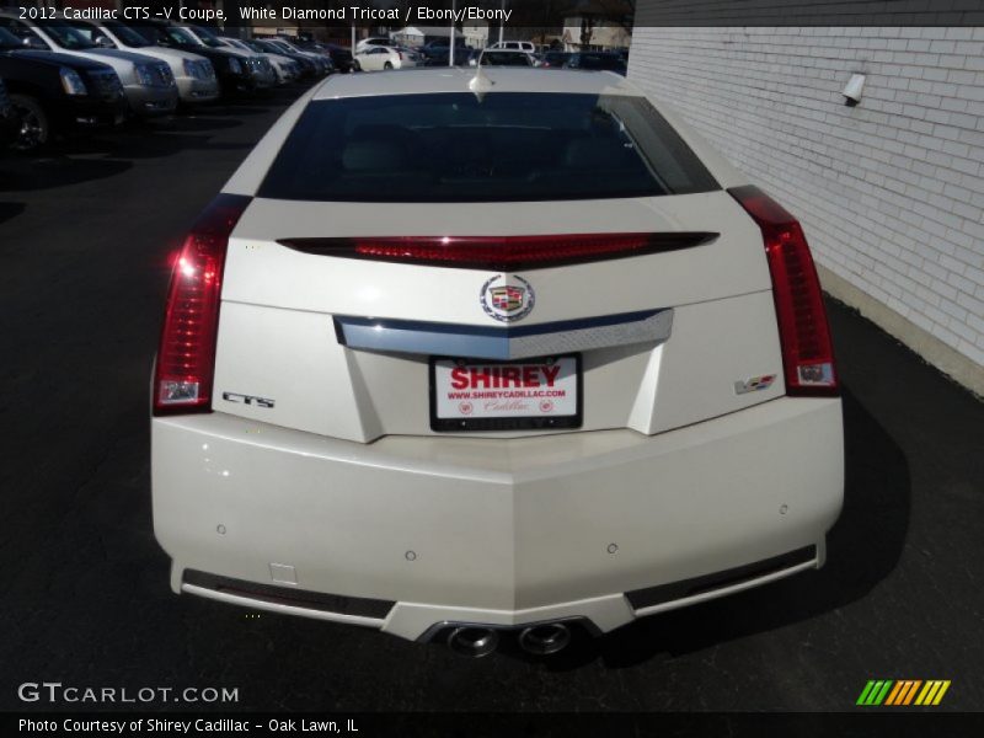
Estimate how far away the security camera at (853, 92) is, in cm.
633.6
